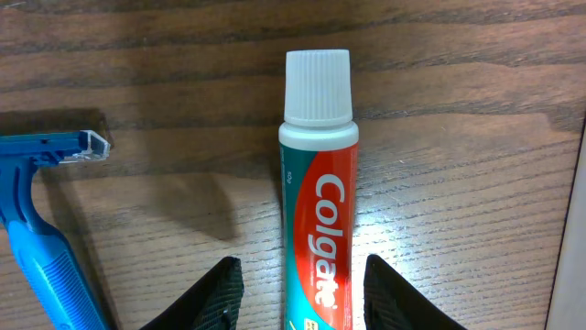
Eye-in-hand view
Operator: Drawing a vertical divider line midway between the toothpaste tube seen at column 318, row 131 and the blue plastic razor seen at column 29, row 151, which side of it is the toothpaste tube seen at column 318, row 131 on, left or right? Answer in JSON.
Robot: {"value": "right"}
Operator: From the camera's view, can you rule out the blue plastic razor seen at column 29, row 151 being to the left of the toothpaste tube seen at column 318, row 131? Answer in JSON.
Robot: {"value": "no"}
